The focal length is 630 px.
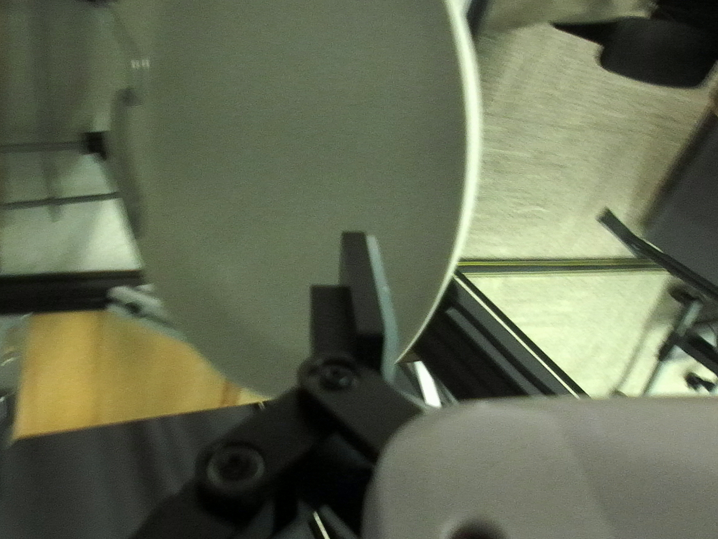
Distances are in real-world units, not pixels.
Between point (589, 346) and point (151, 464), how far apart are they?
2.215 meters

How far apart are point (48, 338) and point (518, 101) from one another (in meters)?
1.462

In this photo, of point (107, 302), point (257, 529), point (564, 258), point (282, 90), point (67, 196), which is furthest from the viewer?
point (564, 258)

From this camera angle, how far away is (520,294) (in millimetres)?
2143

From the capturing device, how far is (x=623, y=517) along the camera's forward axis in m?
0.071

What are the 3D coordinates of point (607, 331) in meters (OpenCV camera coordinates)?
(0.936, 0.234, 2.491)

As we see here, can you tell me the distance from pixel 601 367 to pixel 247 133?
8.507 ft

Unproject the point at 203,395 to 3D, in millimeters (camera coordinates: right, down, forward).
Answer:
(-139, 113, 550)

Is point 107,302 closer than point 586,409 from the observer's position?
No

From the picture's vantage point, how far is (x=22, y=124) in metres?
0.360

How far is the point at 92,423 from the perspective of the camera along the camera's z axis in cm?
50.7

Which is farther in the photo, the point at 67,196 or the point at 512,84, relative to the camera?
the point at 512,84

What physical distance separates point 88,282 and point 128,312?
0.035 meters

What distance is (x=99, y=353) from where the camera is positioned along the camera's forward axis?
1.559ft

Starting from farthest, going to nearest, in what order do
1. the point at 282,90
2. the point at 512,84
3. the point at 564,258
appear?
the point at 564,258 → the point at 512,84 → the point at 282,90

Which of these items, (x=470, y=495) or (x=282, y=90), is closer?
(x=470, y=495)

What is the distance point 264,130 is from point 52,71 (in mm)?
174

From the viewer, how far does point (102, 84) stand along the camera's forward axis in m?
0.370

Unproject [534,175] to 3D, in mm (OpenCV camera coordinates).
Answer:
(498, -270, 1858)

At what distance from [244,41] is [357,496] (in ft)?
0.669

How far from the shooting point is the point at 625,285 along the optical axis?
93.85 inches

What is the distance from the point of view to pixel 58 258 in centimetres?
41.6

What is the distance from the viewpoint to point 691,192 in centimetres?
217.7
